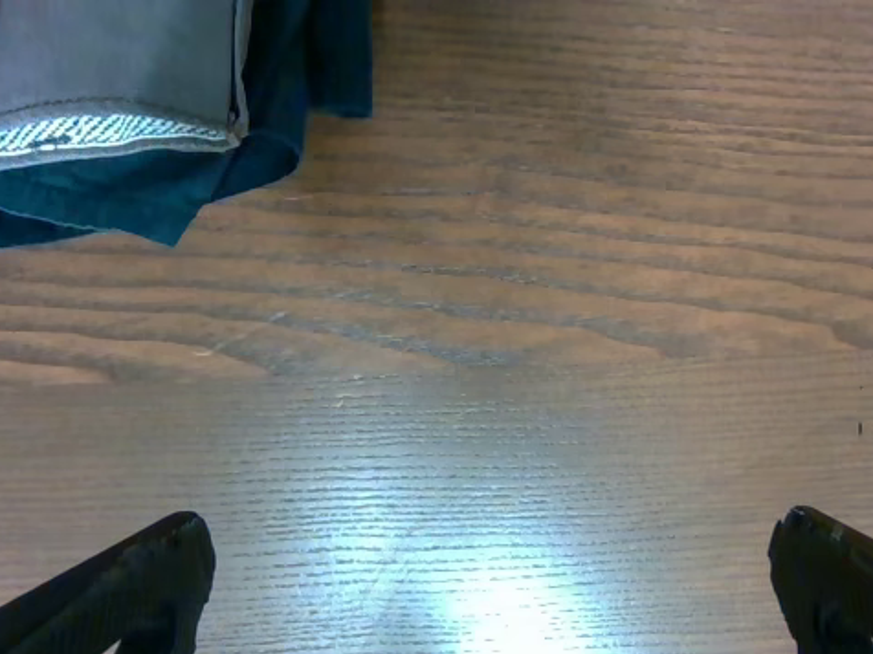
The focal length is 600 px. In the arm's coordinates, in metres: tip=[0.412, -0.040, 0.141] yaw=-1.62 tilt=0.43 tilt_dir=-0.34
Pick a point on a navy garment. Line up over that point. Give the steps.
Navy garment: at (136, 193)
Where the gripper would land: (443, 394)
Gap right in the image ~ -0.094 m
Gap up in the image ~ 0.069 m
Image right, in the arm's axes = (cos(yaw), sin(yaw)) = (cos(-1.62), sin(-1.62)) = (-0.049, -0.999)
Image up, in the arm's axes = (-sin(yaw), cos(yaw)) = (0.999, -0.049)
Move = gap right * image right + gap up * image up = -0.094 * (-0.049, -0.999) + 0.069 * (0.999, -0.049) = (0.074, 0.091) m
New position = tip + move = (0.412, -0.040) + (0.074, 0.091) = (0.486, 0.051) m
Distance to move = sqrt(0.074**2 + 0.091**2) = 0.117 m
Lined up before the move (within 0.02 m)? 0.117 >= 0.02, so no
